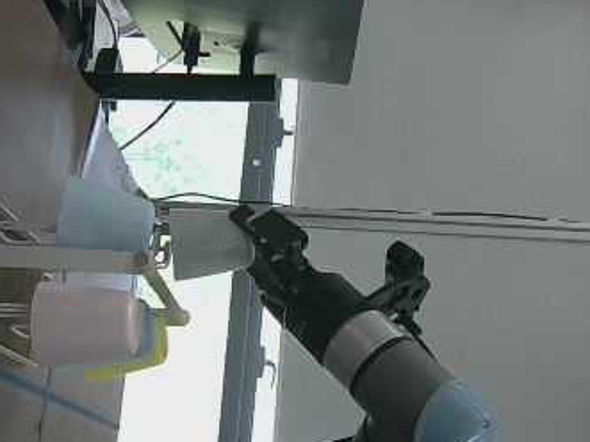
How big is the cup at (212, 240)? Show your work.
True size ≈ 7.1 cm
Edges: (172, 244), (247, 237)
Size in pixels = sqrt((247 - 172)^2 + (244 - 237)^2) = 75 px
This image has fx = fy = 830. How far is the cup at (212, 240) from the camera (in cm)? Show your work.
Distance = focal length * true size / size in pixels = 830 * 7.1 / 75 = 78.6 cm
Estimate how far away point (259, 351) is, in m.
2.755
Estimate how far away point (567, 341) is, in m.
2.492
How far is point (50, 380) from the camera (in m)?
1.011
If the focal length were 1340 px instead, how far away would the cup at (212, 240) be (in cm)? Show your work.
Distance = focal length * true size / size in pixels = 1340 * 7.1 / 75 = 126.9 cm
